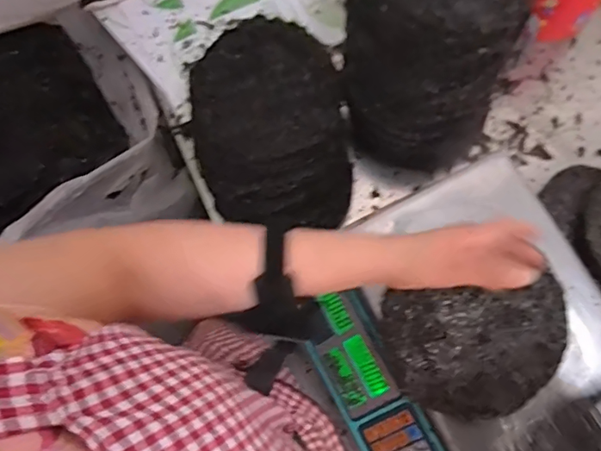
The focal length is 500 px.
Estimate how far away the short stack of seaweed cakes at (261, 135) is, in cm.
69.3
